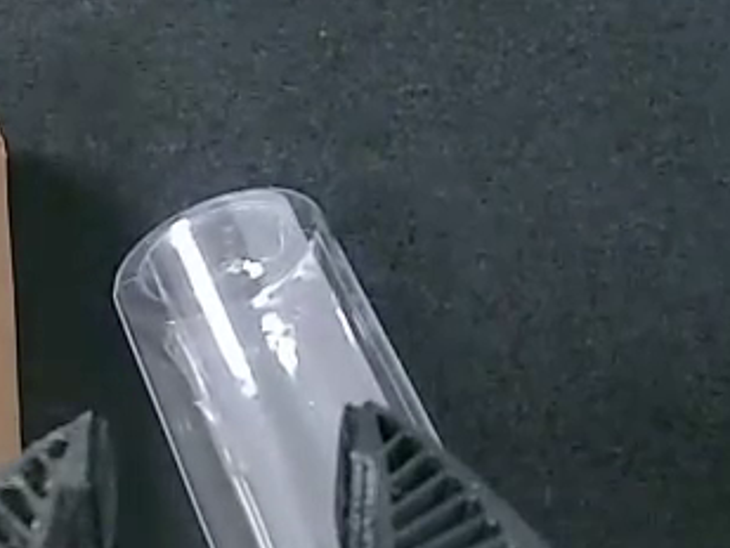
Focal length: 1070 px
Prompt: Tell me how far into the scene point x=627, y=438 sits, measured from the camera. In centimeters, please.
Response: 19.8cm

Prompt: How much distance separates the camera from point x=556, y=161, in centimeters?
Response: 22.3cm

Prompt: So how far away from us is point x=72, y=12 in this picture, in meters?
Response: 0.254m

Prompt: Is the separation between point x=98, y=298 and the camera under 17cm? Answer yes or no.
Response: no

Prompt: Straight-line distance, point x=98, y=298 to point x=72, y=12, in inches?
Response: 3.0in

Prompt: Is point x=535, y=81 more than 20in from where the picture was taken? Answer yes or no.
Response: no

